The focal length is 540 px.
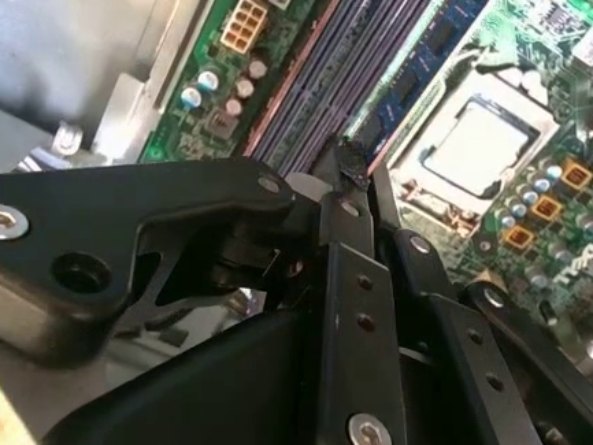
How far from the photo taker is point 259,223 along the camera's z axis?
106mm

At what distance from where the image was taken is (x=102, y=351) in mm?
73

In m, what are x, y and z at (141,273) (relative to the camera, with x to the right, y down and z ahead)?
(-0.026, 0.008, 0.092)

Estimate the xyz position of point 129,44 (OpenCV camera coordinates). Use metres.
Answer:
(-0.069, -0.074, 0.225)

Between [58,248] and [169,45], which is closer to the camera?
[58,248]

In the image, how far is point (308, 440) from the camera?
6.3cm

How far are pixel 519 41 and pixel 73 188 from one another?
17.7 centimetres

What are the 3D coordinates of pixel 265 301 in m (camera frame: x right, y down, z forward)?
(-0.006, 0.016, 0.113)

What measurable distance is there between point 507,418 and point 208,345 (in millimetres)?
43

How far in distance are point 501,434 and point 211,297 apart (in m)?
0.06

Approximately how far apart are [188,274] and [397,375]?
4.6 centimetres

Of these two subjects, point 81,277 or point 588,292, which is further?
point 588,292

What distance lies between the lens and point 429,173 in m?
0.23

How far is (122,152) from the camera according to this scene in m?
0.24

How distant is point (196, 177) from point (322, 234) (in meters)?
0.03

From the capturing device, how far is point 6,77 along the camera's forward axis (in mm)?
236

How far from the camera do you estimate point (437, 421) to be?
0.08 metres

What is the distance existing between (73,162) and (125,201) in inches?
6.34

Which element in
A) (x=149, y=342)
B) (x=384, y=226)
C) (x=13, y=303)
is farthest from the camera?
(x=149, y=342)

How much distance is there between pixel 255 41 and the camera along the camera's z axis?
0.20 metres

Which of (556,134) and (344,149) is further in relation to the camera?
(556,134)

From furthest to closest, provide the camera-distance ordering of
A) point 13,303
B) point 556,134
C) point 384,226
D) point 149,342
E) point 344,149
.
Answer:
point 149,342
point 556,134
point 344,149
point 384,226
point 13,303

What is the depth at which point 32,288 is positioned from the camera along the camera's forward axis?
0.07 meters
